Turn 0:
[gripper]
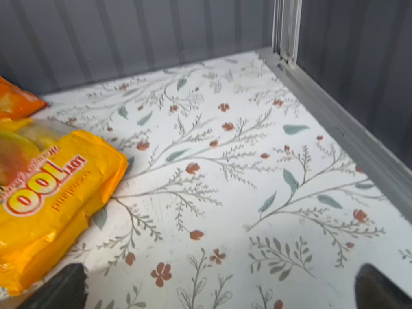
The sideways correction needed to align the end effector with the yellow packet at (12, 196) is 16.0 cm to the left.
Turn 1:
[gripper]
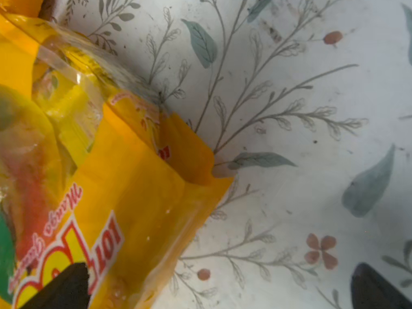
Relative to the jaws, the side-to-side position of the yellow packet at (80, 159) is 5.8 cm to the left.
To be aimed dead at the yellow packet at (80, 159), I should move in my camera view up.
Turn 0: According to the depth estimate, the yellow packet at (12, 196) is 21.4 cm from the camera.
